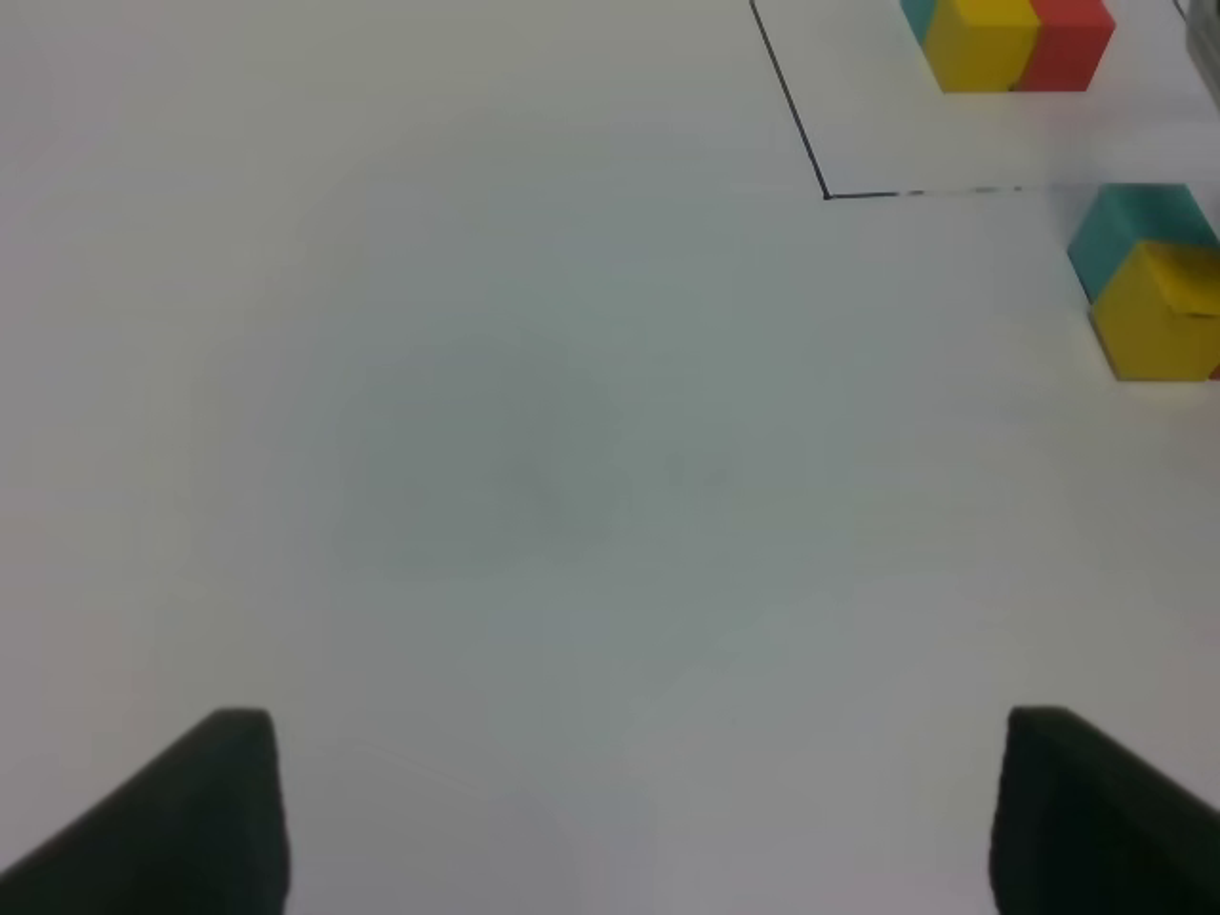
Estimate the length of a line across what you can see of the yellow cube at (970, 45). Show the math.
True span ≈ 5.3 cm
Edges: (925, 45), (1034, 45)
Span in pixels = 1034 - 925 = 109 px
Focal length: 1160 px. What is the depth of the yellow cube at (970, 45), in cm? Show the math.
Depth = focal length × true span / span in pixels = 1160 × 5.3 / 109 = 56.4 cm
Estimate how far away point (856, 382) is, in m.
0.458
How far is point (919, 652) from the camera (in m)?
0.387
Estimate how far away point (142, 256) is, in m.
0.473
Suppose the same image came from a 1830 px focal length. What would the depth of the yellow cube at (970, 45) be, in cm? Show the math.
Depth = focal length × true span / span in pixels = 1830 × 5.3 / 109 = 89.0 cm
